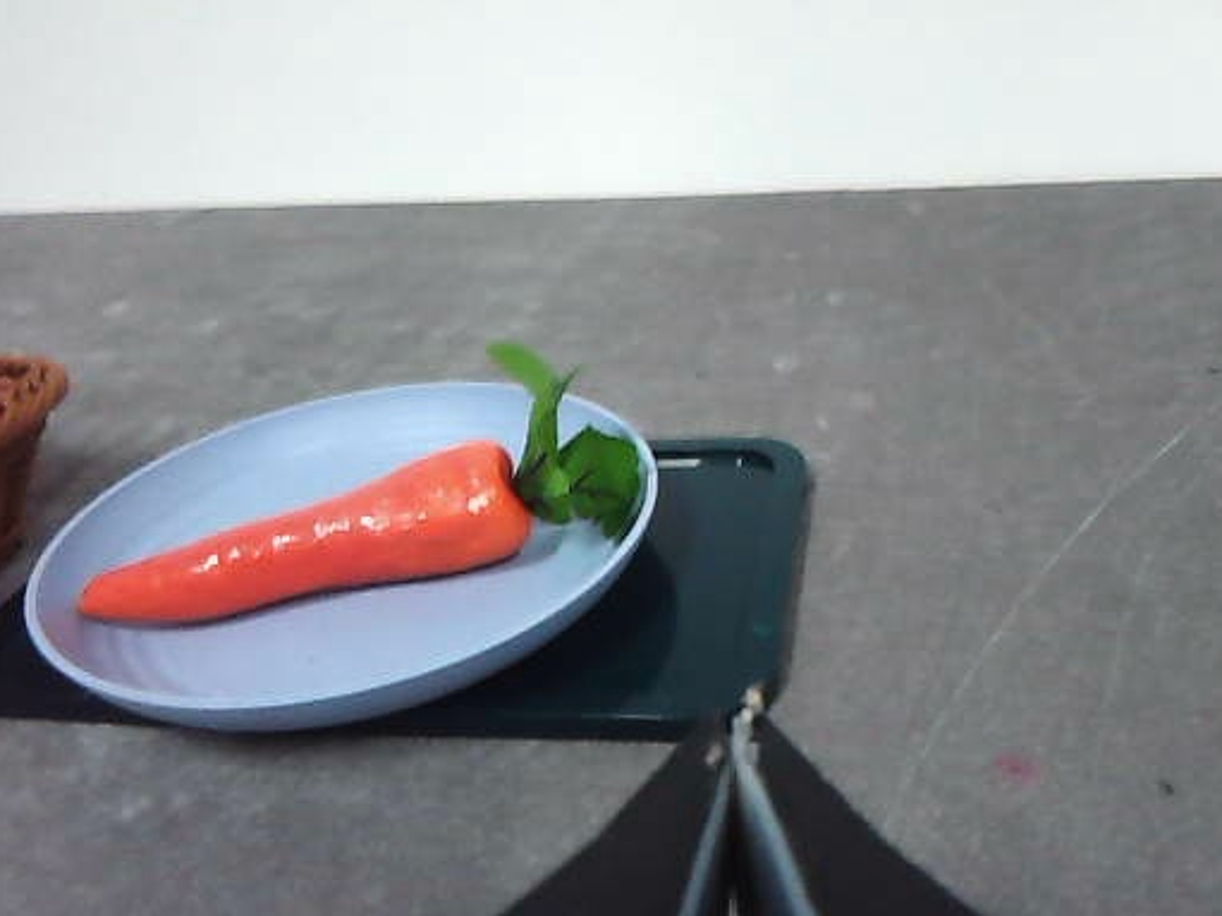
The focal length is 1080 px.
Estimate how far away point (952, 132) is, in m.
0.689
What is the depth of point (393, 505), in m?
0.343
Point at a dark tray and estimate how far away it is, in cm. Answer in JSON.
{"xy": [692, 630], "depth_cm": 33.3}
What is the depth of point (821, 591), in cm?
35.4
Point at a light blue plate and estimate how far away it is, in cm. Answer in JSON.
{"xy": [319, 661], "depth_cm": 32.6}
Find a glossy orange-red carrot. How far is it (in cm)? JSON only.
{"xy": [445, 513], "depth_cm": 34.3}
